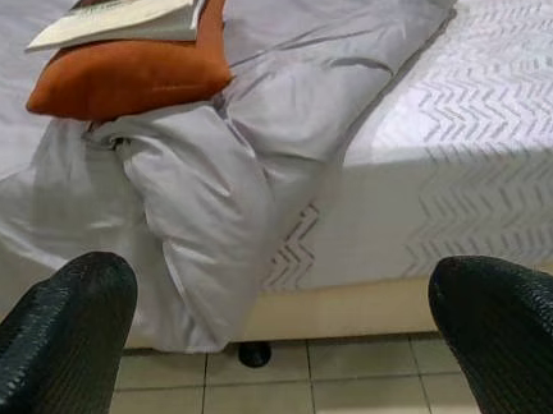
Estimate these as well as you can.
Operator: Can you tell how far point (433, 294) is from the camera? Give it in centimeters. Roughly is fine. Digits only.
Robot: 11
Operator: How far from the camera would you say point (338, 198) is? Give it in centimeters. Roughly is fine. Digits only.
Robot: 63
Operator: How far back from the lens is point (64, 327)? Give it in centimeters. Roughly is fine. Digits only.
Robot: 7
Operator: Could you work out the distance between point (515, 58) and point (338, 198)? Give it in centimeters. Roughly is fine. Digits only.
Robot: 34
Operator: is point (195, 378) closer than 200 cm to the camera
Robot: yes
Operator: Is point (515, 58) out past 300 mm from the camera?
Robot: yes
